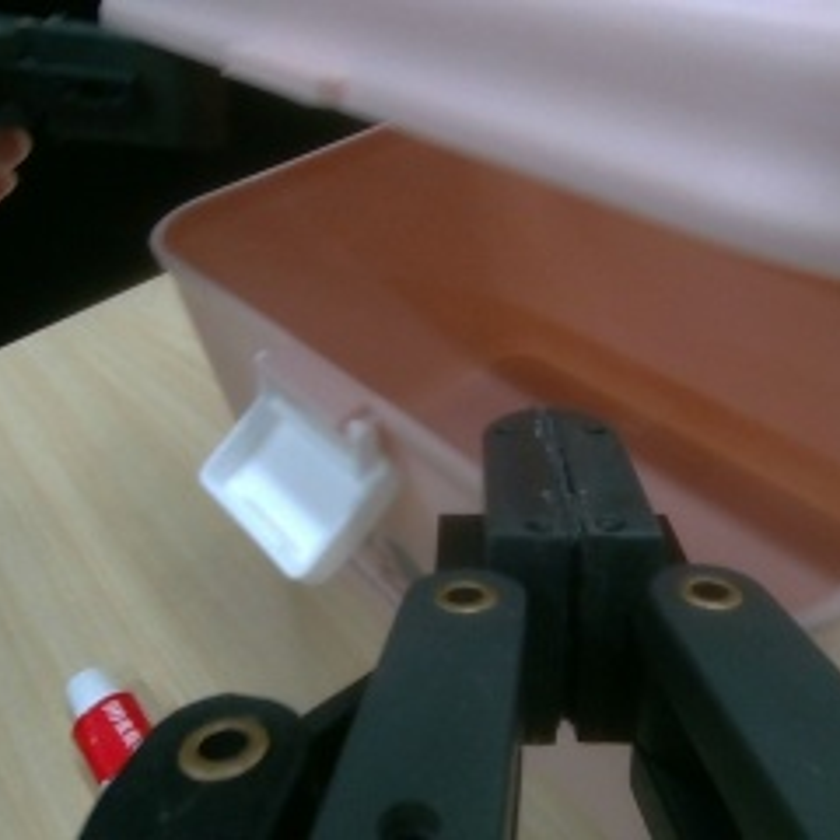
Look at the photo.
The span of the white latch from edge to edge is 1.2 inches.
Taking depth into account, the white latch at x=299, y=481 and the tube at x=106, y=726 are 4.7 inches apart.
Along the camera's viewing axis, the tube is 8.8 inches out.
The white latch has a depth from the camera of 6.5 inches.
